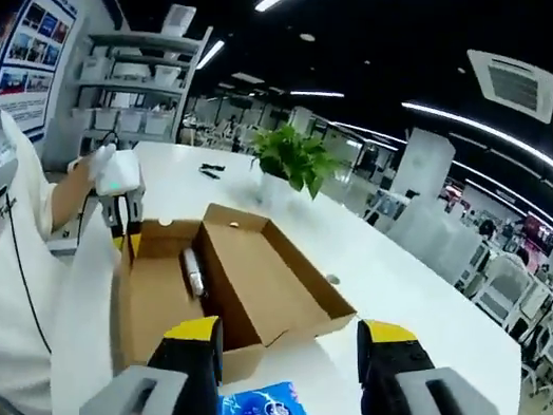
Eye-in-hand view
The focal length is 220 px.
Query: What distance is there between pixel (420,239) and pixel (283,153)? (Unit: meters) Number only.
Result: 0.775
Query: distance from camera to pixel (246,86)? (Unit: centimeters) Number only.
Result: 504.4
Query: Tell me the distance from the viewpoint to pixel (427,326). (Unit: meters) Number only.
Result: 0.419
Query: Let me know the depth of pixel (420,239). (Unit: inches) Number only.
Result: 36.3
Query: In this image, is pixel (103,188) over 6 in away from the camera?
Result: yes
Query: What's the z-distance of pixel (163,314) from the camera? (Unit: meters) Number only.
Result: 0.289
